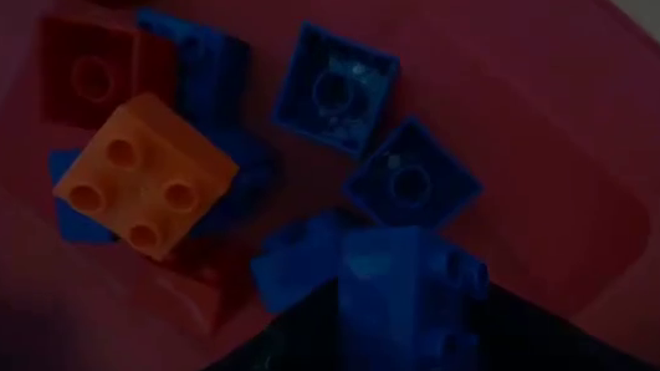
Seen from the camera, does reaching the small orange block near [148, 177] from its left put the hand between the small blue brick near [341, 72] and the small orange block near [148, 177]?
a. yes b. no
b
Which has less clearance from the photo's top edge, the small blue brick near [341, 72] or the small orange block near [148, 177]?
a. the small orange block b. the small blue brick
b
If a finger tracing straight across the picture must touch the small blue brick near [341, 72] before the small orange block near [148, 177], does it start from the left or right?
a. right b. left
a
